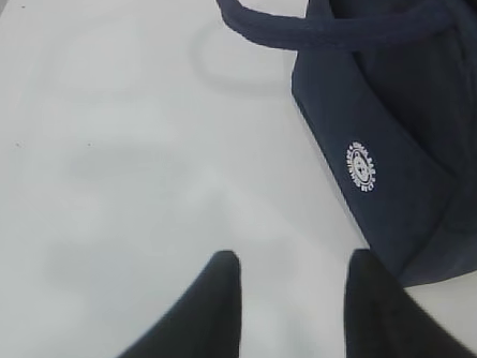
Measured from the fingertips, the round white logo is 24.2 cm away.
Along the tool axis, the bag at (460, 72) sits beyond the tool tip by 15.4 cm.
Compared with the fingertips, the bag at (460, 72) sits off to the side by 8.4 cm right.
